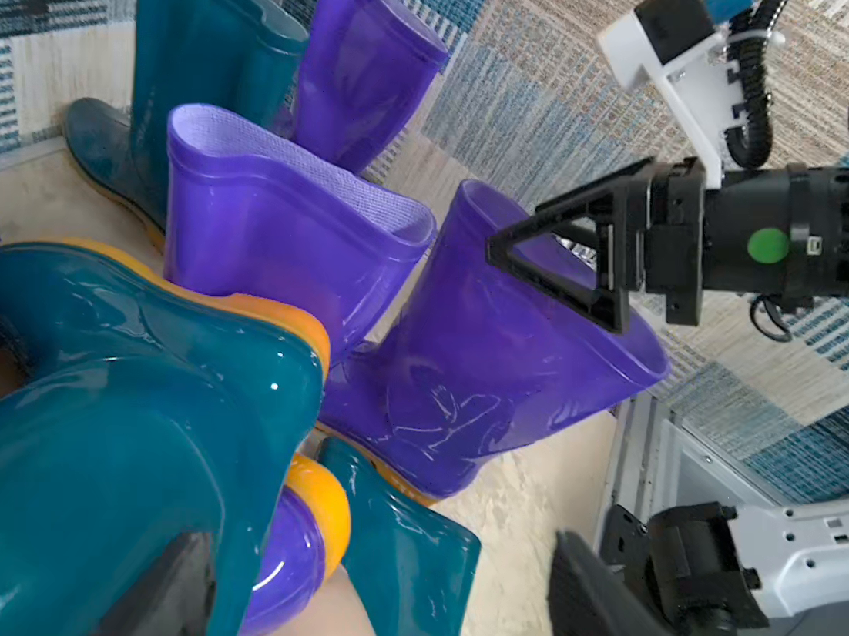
[request] With 0.41 metres more along my pointing direction, would I still be short of the purple boot near <488, 369>?
[reply] no
[request] how far left or right do the fingers have to go to be in line with the purple boot near <488, 369>
[reply] 0.076 metres right
